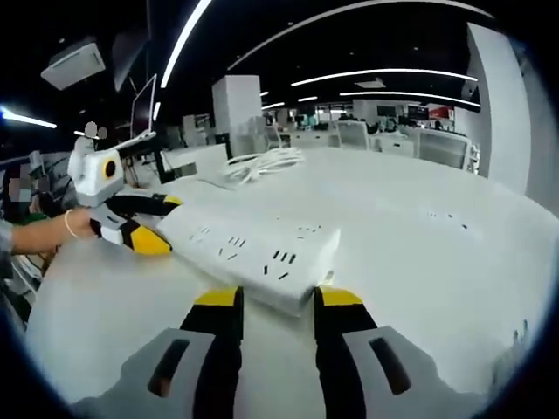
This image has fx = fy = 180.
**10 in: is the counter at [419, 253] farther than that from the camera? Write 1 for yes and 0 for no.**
0

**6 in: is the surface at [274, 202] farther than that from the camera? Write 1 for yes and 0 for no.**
1

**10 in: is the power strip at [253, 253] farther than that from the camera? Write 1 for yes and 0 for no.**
0

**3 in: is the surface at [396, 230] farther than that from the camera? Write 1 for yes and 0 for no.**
1

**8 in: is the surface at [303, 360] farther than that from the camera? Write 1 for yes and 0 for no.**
0

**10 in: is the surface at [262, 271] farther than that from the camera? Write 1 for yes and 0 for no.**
0

